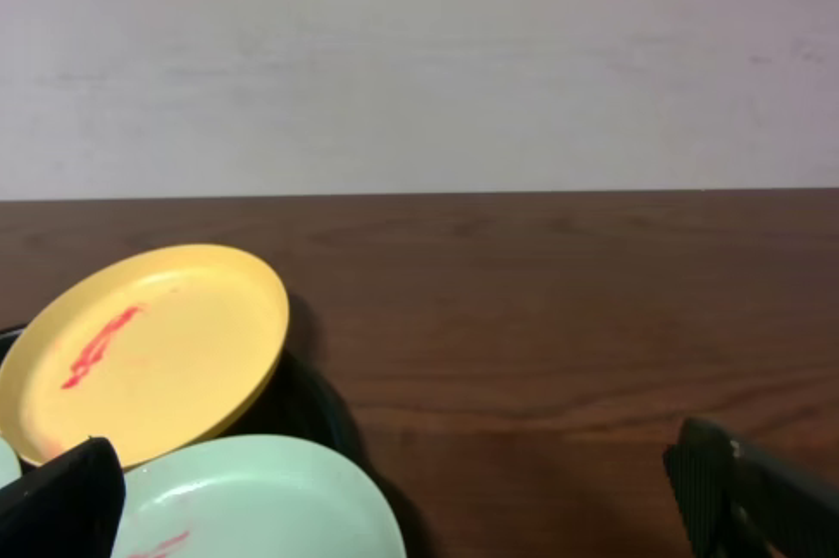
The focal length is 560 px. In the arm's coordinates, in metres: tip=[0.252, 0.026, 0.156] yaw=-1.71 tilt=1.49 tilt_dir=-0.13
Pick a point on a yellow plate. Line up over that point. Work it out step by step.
Yellow plate: pixel (145, 350)
Spot straight below the gripper: below the image
Gap right in the image ≈ -0.163 m
Gap up in the image ≈ 0.221 m
Image right, in the arm's axes = (cos(yaw), sin(yaw)) = (cos(-1.71), sin(-1.71)) = (-0.139, -0.990)
Image up, in the arm's axes = (-sin(yaw), cos(yaw)) = (0.990, -0.139)
Move = gap right * image right + gap up * image up = -0.163 * (-0.139, -0.990) + 0.221 * (0.990, -0.139) = (0.241, 0.131) m
New position = tip + move = (0.252, 0.026) + (0.241, 0.131) = (0.493, 0.157) m
Distance to move = sqrt(0.241^2 + 0.131^2) = 0.274 m
Lined up to begin with (within 0.02 m)? 0.274 >= 0.02, so no
